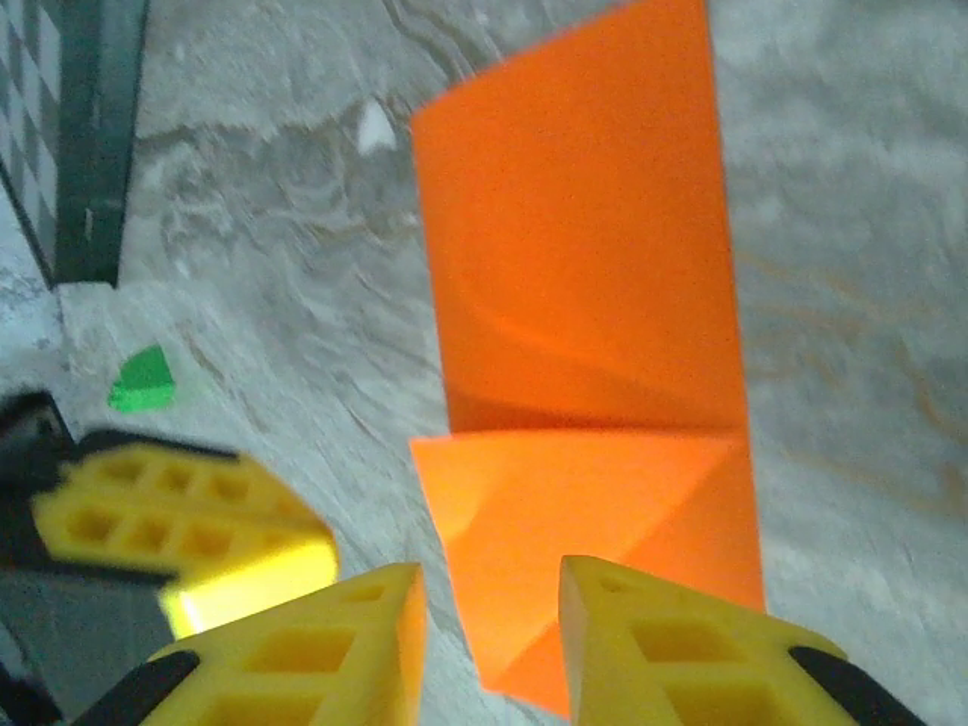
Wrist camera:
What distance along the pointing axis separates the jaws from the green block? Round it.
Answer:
Roughly 0.26 meters.
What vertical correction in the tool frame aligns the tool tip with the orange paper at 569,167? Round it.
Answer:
The orange paper at 569,167 is 0.05 meters up.
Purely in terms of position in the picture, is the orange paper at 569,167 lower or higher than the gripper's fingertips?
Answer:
The orange paper at 569,167 is higher in the picture.
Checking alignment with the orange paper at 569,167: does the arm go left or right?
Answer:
I'd say right.
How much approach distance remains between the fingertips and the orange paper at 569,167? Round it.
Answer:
The orange paper at 569,167: 0.09 meters.
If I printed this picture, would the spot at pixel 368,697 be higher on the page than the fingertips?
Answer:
No.
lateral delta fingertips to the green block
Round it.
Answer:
That's 0.22 meters to the left.
